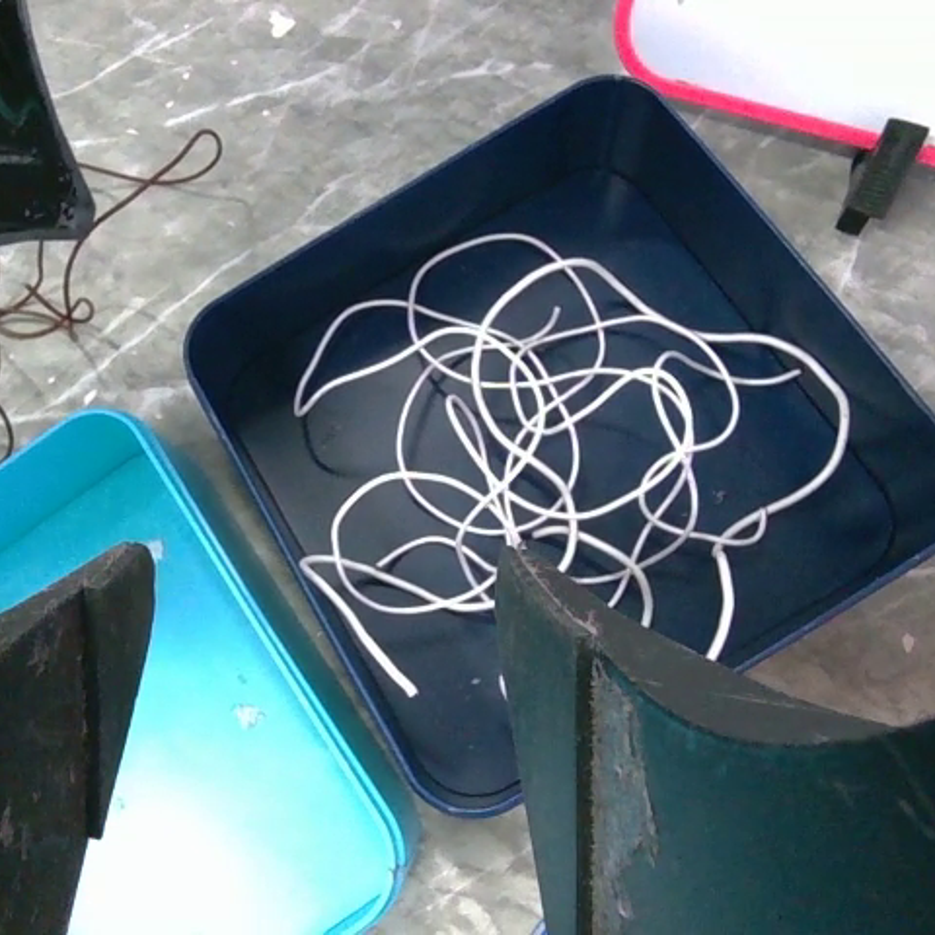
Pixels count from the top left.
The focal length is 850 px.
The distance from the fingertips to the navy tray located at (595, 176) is 246 mm.
